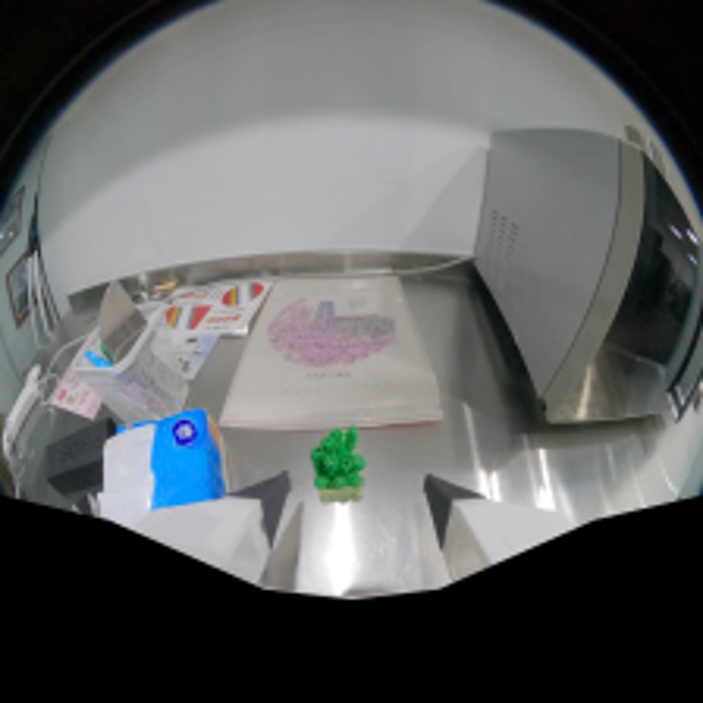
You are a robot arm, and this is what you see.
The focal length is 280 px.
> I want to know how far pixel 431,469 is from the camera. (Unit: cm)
Around 19 centimeters.
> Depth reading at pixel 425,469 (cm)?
Around 19 centimeters.
